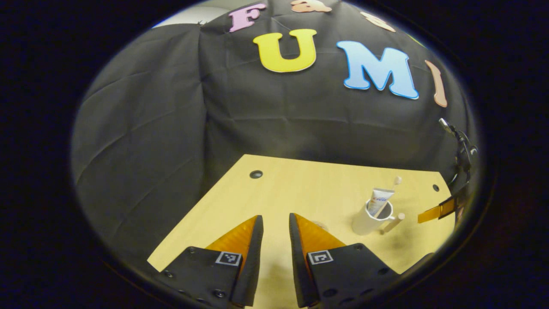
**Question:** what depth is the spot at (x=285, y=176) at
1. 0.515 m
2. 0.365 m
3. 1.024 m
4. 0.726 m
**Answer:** 1. 0.515 m

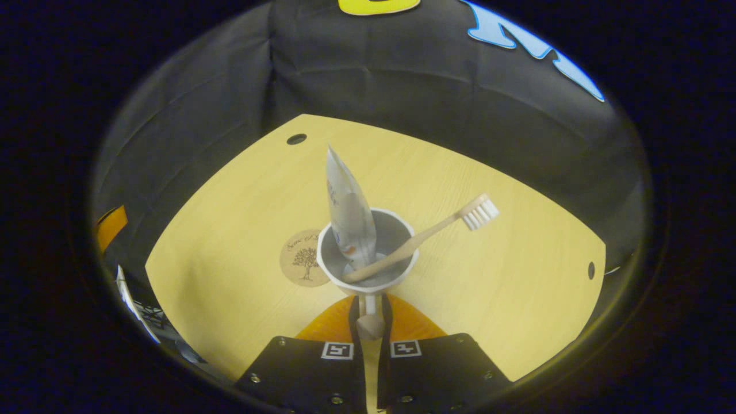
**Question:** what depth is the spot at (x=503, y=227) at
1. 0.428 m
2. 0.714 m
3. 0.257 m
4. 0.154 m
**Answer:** 3. 0.257 m

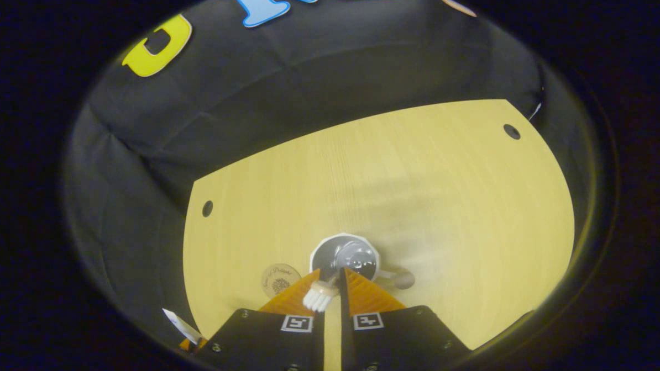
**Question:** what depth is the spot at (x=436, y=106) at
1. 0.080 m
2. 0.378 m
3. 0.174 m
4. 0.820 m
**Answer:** 2. 0.378 m

